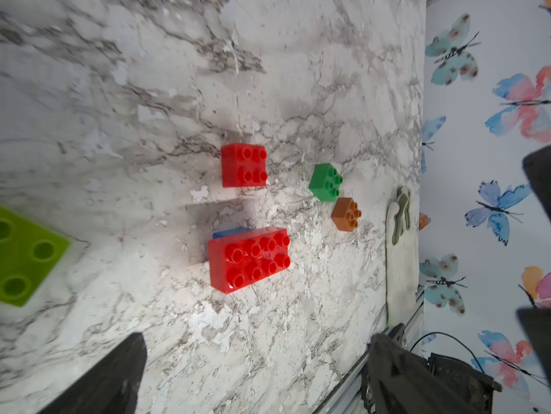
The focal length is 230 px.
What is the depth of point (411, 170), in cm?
55.6
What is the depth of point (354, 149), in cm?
35.1
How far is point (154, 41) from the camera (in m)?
0.152
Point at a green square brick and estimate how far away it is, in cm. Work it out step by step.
Position in the image: (326, 180)
Edge pixels: (311, 177), (339, 186)
Size in the image = √((339 − 311)² + (186 − 177)²) = 29 px
Real size ≈ 3.5 cm
Distance = focal length × real size ÷ size in the image = 230 × 3.5 ÷ 29 = 27.8 cm
